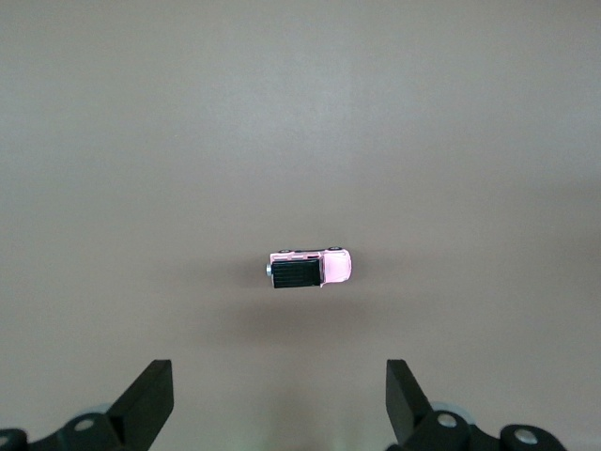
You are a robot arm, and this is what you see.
[request] The jeep @ x=309, y=269 is on the left or the right of the end effector?
[reply] Right, I think.
[request] I want to know how far the jeep @ x=309, y=269 is from the camera.
[reply] Around 54.0 cm.
